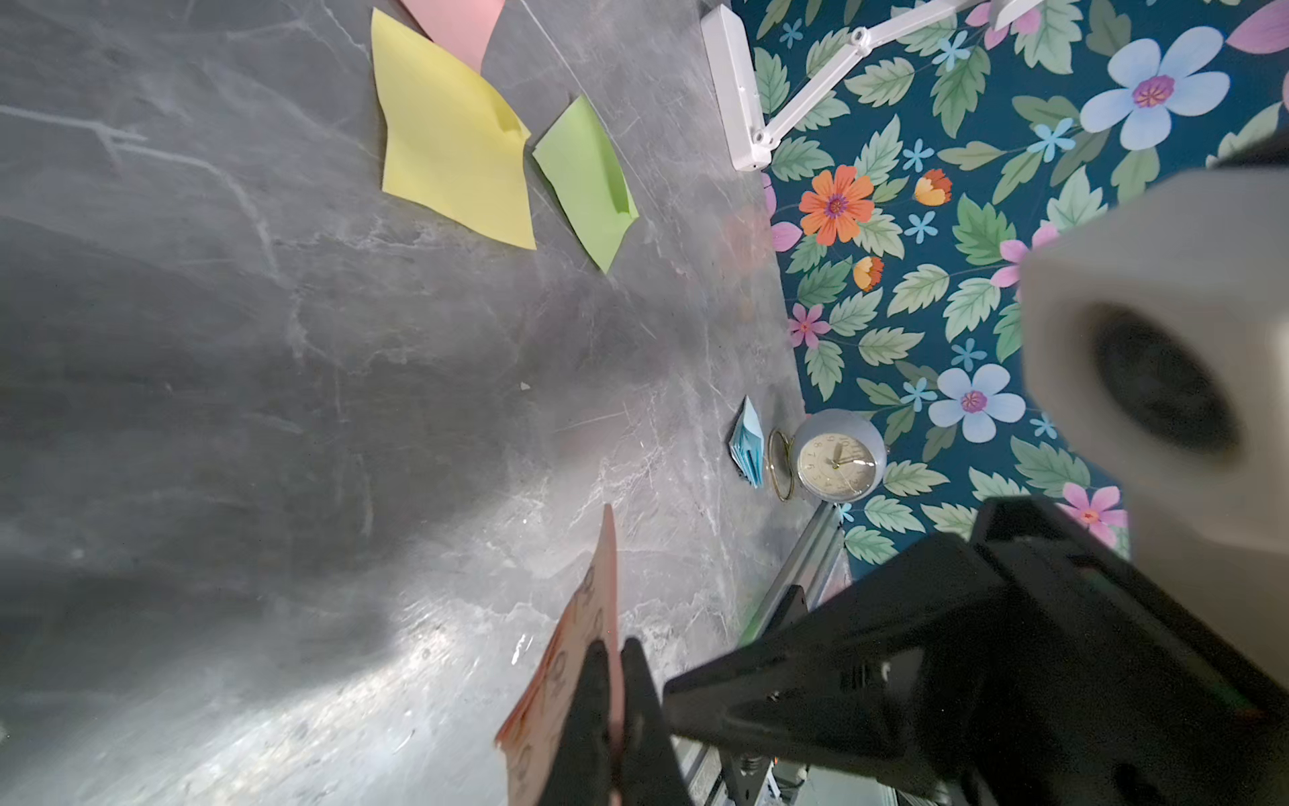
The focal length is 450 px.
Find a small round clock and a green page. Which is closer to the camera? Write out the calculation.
Small round clock: pixel (834, 449), depth ≈ 44.4 cm
Green page: pixel (575, 155), depth ≈ 26.8 cm
Depths: 26.8 < 44.4
Closer: green page
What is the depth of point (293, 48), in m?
0.157
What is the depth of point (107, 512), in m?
0.111
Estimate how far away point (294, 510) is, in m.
0.141
